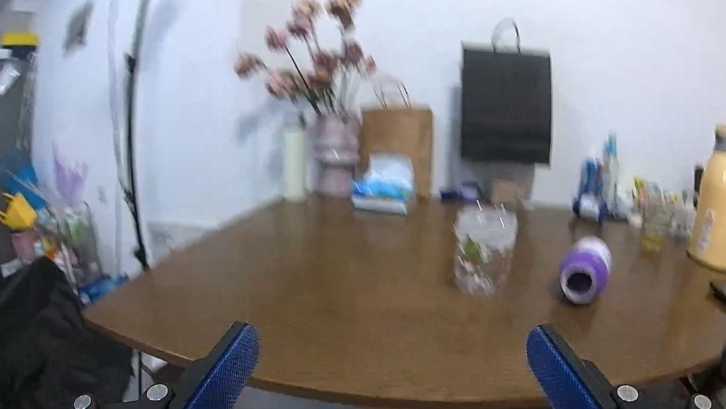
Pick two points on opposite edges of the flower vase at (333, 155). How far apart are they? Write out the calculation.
Actual size ≈ 12.1 cm
Edges: (315, 155), (358, 155)
Size in pixels = 358 − 315 = 43 px
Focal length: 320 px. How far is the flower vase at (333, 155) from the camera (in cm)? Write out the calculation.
Distance from the camera = focal length × actual size ÷ size in pixels = 320 × 12.1 ÷ 43 = 90.0 cm
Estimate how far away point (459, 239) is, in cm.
34.1
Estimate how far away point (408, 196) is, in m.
0.725
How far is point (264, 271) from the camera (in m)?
0.384
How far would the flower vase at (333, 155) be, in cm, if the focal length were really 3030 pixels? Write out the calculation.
Distance from the camera = focal length × actual size ÷ size in pixels = 3030 × 12.1 ÷ 43 = 852.6 cm
